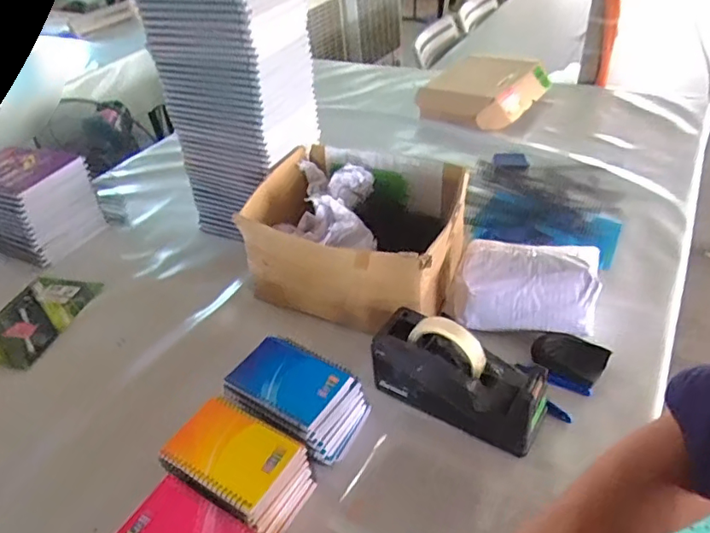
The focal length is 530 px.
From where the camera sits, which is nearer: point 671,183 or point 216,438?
point 216,438

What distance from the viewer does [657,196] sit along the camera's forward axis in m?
0.933

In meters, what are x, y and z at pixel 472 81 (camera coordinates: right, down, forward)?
(0.263, -0.414, 1.186)

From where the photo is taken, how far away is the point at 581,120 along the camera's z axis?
1137 millimetres

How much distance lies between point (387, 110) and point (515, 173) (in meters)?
0.454

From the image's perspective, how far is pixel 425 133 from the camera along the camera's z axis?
117.6 centimetres

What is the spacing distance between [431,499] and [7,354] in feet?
2.070

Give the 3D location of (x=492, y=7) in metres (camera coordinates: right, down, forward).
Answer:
(0.552, -1.037, 2.117)

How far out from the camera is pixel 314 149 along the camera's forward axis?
884 mm

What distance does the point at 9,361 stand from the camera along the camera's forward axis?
756mm

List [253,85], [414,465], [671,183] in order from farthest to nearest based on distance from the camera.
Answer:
[671,183] > [253,85] > [414,465]

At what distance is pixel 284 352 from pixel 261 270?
0.166 metres

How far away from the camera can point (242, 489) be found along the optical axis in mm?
515

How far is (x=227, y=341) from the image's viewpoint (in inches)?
32.12

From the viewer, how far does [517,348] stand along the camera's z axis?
728mm

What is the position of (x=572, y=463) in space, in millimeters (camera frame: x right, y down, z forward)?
(240, 218, 585)

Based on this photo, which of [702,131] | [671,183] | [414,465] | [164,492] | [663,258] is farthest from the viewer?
[702,131]

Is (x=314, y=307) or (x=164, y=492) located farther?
(x=314, y=307)

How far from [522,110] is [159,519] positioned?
1.057 meters

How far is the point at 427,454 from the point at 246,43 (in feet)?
1.864

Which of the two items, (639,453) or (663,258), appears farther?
(663,258)

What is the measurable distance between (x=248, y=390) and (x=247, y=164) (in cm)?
39.0

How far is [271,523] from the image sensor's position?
53.1 centimetres
